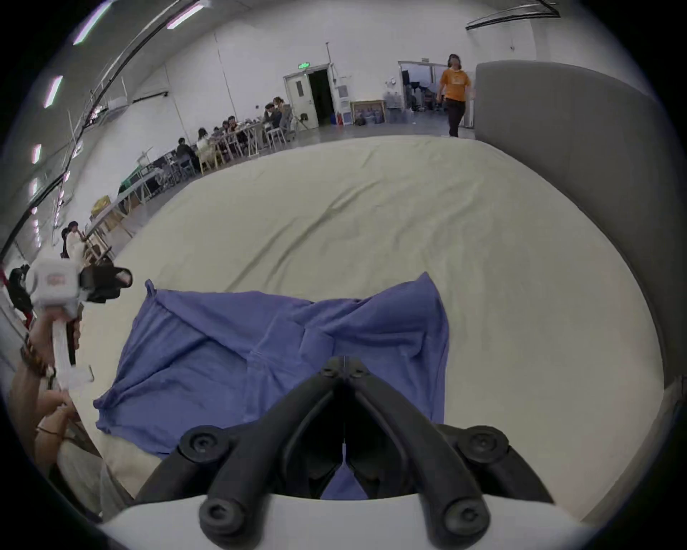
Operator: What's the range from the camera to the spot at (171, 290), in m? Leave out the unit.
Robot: 0.323
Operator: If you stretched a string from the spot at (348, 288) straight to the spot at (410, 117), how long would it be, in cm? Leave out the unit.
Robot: 662.4
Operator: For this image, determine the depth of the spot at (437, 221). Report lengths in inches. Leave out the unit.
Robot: 13.4
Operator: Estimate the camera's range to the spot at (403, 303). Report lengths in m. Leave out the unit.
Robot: 0.215
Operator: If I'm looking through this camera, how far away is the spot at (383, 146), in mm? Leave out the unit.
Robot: 765
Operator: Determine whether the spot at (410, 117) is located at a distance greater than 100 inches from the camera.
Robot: yes
